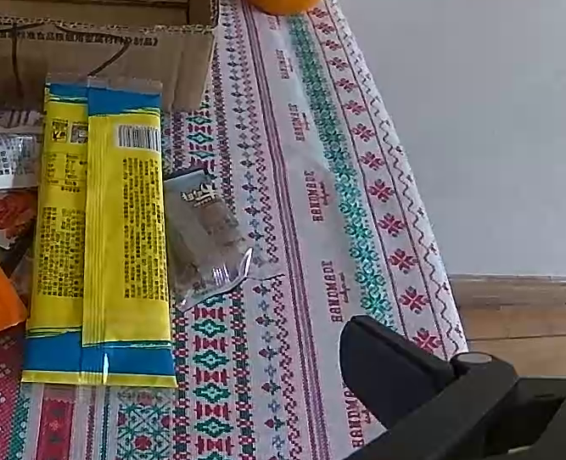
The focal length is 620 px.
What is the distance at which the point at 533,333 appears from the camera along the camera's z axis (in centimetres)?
116.4

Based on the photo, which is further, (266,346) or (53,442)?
(266,346)

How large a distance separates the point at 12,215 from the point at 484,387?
27.9 cm

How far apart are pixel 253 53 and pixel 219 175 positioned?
14.6 centimetres

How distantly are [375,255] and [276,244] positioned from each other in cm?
6.0

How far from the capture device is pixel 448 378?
10.0cm

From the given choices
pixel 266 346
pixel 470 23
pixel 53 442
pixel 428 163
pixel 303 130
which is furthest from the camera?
pixel 428 163

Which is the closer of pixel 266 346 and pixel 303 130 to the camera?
pixel 266 346

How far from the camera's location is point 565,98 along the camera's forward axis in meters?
0.810

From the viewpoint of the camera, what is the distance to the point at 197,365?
29.1 cm

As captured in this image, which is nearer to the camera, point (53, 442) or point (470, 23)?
point (53, 442)

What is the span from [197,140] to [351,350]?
11.13 inches

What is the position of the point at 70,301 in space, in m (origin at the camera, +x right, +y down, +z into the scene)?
(-0.096, 0.034, 0.276)

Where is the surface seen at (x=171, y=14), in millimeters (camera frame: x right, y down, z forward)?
(-83, -168, 466)

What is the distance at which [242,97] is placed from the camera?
1.447ft

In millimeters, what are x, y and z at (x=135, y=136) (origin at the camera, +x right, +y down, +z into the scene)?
(-80, -51, 336)

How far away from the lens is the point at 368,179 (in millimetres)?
413

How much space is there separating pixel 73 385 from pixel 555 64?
2.396ft

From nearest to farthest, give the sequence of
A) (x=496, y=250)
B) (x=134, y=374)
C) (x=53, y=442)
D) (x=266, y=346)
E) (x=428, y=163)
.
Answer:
(x=53, y=442) → (x=134, y=374) → (x=266, y=346) → (x=428, y=163) → (x=496, y=250)

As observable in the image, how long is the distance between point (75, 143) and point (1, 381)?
5.21 inches

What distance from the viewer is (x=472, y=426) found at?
0.078 meters

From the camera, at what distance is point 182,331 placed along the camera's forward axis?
0.301 m

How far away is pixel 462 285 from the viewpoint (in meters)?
1.087
